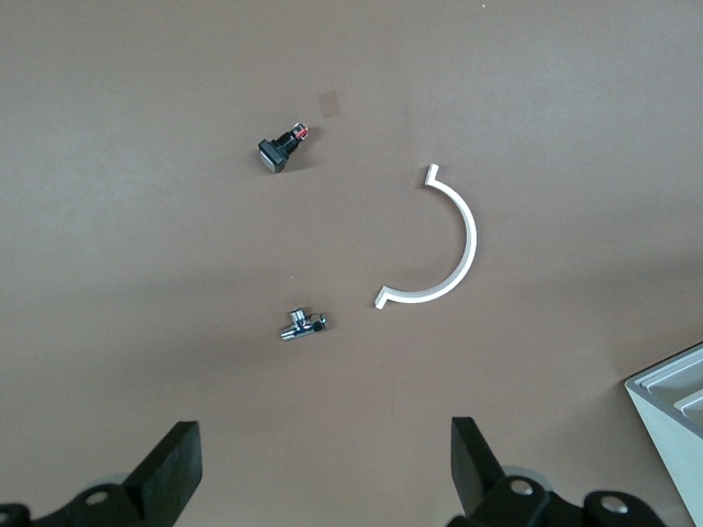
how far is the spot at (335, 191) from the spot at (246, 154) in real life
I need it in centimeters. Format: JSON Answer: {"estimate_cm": 12.0}
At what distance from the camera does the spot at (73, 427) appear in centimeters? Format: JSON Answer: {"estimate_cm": 60.2}
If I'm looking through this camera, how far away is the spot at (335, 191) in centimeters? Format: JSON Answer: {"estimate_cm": 54.0}
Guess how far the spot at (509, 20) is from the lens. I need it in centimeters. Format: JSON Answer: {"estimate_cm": 50.2}
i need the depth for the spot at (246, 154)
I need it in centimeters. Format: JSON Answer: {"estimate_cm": 53.2}
